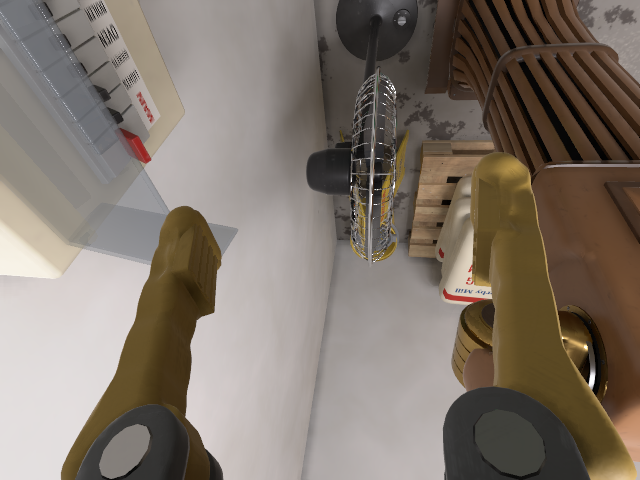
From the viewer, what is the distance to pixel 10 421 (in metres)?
0.29

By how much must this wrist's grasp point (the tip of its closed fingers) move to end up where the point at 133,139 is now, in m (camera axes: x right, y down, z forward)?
(-0.153, -0.068, 0.135)

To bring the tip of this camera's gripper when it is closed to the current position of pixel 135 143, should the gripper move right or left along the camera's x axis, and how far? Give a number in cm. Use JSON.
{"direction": "left", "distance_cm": 15.2}

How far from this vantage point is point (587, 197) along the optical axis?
456mm

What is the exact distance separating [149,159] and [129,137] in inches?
0.89

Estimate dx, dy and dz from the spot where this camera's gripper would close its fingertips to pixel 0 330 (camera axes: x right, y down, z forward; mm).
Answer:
(-269, 86, 147)

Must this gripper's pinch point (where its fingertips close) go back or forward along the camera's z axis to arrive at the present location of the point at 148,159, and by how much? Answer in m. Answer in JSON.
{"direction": "forward", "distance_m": 0.151}

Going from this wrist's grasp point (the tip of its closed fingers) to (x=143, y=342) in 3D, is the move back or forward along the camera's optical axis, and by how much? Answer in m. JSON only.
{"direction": "back", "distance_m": 0.049}

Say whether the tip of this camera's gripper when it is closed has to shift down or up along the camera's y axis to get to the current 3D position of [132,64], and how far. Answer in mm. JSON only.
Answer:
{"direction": "up", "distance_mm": 150}

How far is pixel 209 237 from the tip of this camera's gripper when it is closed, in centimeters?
5.1

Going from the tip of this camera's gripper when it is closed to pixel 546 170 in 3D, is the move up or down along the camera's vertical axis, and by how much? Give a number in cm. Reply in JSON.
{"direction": "up", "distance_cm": 9.2}

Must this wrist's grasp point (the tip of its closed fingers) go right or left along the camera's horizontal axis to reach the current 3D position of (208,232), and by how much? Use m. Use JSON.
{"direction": "left", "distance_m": 0.050}

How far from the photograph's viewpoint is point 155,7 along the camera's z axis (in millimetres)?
450

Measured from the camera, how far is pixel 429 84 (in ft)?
4.67

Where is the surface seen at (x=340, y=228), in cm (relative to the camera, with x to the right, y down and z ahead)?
(14.3, -8.0, 238.7)

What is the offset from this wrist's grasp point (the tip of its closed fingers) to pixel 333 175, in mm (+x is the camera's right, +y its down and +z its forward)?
(23, -125, 584)

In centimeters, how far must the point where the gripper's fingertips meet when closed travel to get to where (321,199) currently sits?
164.5

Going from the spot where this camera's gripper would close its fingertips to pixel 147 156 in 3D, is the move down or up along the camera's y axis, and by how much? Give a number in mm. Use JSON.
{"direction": "up", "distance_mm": 59}
